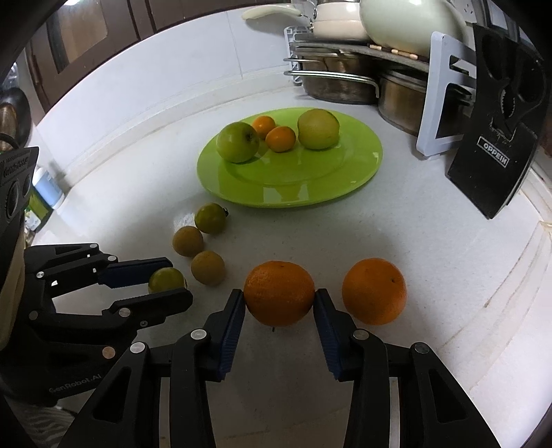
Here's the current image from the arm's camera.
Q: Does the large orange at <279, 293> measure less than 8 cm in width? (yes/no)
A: yes
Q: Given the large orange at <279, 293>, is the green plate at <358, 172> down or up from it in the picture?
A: up
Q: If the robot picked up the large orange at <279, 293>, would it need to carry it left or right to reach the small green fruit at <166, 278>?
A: left
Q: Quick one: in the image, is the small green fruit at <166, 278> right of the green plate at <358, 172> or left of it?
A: left
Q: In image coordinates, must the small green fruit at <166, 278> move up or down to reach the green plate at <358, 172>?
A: up
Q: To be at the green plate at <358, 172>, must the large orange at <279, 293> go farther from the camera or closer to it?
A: farther
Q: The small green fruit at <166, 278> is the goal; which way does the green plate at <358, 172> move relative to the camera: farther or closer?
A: closer
